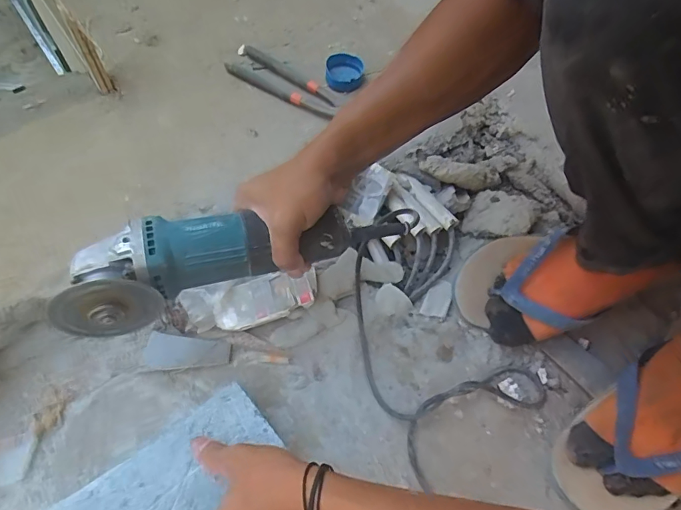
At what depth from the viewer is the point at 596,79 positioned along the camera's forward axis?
243 millimetres

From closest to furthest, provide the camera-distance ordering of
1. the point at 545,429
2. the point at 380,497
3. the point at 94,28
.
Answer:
1. the point at 380,497
2. the point at 545,429
3. the point at 94,28

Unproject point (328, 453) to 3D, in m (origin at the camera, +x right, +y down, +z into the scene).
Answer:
(-0.013, 0.218, 0.507)

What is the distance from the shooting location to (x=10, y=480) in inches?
18.58

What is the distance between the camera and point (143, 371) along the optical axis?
53.0cm

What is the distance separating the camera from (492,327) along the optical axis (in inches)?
21.32

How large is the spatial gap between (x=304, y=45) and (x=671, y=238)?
21.96 inches

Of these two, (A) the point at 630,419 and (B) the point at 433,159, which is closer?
(A) the point at 630,419

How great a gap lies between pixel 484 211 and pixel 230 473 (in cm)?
44.4

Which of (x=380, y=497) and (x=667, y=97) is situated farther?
(x=380, y=497)

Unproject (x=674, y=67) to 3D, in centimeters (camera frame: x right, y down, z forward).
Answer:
(15.4, -8.7, 21.4)

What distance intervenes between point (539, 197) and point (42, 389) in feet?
2.18

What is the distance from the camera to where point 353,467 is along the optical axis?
506 millimetres

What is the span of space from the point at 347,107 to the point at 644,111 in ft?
0.77

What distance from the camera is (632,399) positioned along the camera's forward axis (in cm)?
47.6

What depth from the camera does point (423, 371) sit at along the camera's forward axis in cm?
54.7

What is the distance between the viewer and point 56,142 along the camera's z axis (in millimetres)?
585

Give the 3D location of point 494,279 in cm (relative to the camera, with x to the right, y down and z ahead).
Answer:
(19.1, 3.0, 57.8)

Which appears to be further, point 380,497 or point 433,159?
point 433,159

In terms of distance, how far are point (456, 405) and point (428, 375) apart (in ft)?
0.15

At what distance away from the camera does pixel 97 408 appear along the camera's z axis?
0.51m

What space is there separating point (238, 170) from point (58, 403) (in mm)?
336

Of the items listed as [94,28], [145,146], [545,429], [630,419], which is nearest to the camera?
[630,419]
